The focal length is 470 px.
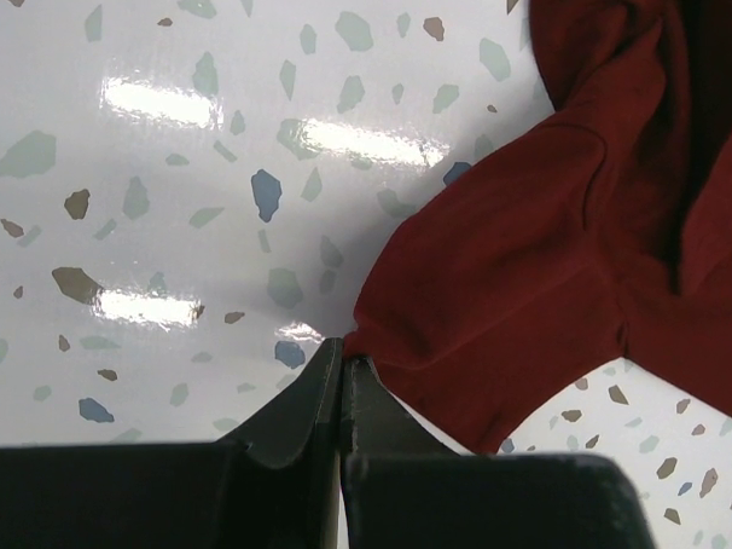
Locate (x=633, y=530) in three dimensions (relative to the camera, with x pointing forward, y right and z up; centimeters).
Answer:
(3.0, 1.8, -1.7)

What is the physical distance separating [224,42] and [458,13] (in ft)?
0.334

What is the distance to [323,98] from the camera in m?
0.199

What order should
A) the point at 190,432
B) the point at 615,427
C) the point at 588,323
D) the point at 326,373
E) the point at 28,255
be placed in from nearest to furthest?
the point at 326,373
the point at 28,255
the point at 190,432
the point at 588,323
the point at 615,427

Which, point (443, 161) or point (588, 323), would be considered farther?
point (588, 323)

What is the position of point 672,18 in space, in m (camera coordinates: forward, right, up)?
(0.212, 0.141, 0.118)

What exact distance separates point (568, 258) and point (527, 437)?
4.10 inches

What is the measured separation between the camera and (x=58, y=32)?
173 mm

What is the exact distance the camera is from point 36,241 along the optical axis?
185 millimetres

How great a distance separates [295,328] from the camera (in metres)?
0.217

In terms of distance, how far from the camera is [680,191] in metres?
0.237

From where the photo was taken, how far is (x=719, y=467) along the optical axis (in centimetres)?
30.1

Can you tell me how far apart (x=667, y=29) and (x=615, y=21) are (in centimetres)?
3.3

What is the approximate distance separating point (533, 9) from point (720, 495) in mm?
324

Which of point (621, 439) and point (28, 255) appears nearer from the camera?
point (28, 255)

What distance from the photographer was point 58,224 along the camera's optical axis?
0.610 ft

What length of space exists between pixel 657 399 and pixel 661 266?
0.280 ft

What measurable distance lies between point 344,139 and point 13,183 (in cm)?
13.0

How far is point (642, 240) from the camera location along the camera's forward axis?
0.245 m

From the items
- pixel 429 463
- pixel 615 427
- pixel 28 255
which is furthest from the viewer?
pixel 615 427

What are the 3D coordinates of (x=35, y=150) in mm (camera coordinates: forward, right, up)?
(179, -126, 47)

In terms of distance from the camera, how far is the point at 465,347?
0.233 metres
